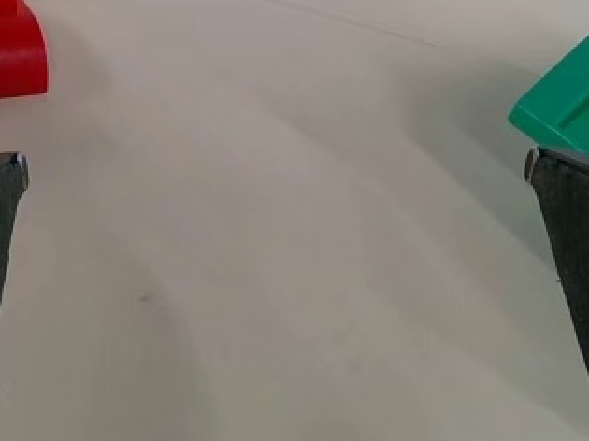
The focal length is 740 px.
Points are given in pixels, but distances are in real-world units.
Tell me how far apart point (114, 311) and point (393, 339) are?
0.069 metres

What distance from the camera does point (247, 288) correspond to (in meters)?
0.187

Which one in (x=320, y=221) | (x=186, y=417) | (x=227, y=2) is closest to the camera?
(x=186, y=417)

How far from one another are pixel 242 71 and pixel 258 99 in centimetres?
1.7

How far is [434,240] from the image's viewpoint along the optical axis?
8.85 inches

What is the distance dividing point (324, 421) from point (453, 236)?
0.084 metres

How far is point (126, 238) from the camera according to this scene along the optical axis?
0.187 metres

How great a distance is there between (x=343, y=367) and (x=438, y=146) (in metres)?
0.112

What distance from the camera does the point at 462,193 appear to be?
24.7cm

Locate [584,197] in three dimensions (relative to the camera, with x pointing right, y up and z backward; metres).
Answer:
(0.035, 0.003, -0.091)

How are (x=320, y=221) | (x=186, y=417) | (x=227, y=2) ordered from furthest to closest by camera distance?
(x=227, y=2)
(x=320, y=221)
(x=186, y=417)

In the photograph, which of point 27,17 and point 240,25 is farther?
point 240,25

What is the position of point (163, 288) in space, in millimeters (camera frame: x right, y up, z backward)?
(-32, -16, -178)

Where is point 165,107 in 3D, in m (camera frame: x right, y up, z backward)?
(-0.042, 0.036, -0.233)

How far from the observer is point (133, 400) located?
15.3 cm

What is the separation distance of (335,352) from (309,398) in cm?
1.6

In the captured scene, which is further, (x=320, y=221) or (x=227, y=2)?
(x=227, y=2)

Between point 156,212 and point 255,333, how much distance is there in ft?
0.146

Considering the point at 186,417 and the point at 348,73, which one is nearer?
the point at 186,417

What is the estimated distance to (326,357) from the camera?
179 mm

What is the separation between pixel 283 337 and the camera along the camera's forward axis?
17.9 centimetres

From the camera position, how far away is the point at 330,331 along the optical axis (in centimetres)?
18.5

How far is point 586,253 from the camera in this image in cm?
9.2
